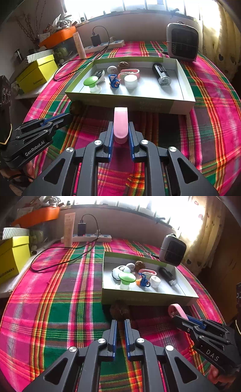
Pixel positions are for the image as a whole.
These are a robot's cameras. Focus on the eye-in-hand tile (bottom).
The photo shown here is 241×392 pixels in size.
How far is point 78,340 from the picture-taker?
0.106 metres

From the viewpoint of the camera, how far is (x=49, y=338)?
0.094 metres

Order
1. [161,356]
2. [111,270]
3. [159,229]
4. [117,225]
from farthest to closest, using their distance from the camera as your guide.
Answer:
[159,229] > [117,225] > [111,270] > [161,356]

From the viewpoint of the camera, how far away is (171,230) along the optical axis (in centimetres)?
55.7

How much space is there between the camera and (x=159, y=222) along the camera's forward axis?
0.503 meters

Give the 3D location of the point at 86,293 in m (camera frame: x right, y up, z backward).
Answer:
(-0.062, 0.002, -0.165)

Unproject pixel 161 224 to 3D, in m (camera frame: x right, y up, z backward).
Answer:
(0.306, 0.529, -0.515)

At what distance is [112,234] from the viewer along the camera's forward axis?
1.695ft

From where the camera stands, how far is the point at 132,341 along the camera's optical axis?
0.257 feet

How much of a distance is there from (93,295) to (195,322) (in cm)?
18.9

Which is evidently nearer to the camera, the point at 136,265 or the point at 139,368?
the point at 139,368

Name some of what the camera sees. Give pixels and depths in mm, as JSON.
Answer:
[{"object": "shallow green-sided box", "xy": [142, 300], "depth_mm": 155}, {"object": "brown ball", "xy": [119, 311], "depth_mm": 133}]

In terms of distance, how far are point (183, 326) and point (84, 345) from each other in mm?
145

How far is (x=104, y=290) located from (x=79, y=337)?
0.245 ft

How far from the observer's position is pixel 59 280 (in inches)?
6.78

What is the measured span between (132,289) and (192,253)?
827 mm

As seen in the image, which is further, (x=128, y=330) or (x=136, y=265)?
(x=136, y=265)

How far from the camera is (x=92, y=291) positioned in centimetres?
17.0
